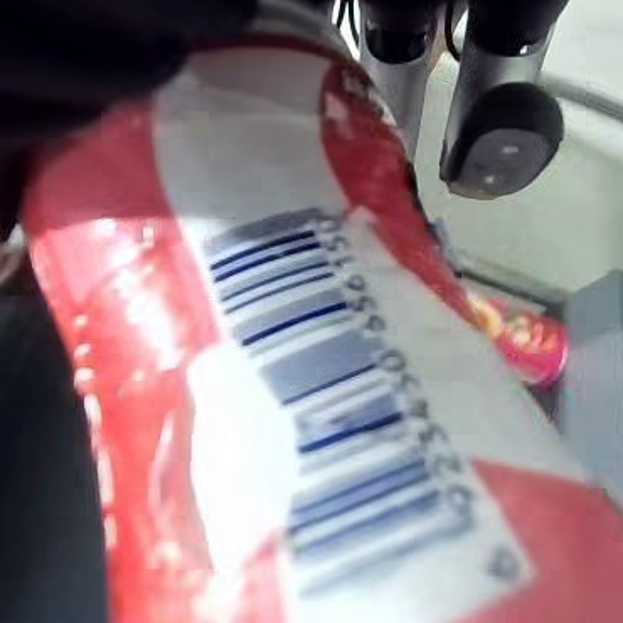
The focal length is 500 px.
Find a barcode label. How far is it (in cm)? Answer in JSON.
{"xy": [386, 492], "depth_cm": 5.1}
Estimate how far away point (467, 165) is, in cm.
10.6
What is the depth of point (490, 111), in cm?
9.8
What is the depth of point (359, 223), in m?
0.070
